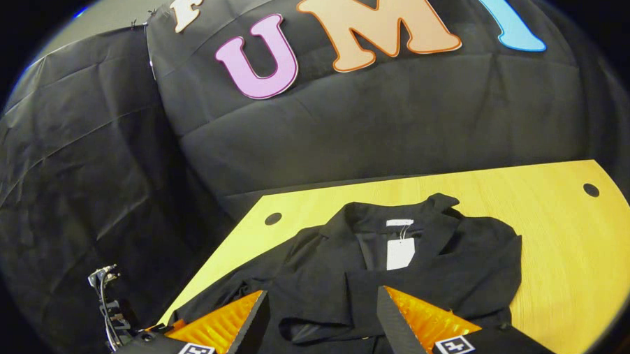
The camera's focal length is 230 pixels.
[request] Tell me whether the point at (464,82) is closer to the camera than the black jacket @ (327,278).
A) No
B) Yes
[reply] A
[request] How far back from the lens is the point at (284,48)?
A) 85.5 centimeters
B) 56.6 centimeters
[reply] B
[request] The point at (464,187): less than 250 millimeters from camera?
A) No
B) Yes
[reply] A
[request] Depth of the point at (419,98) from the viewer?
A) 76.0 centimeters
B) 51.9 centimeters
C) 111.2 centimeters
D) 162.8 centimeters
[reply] B
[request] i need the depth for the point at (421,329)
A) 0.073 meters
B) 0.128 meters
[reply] A
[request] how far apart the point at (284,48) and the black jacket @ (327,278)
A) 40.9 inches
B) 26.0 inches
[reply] B
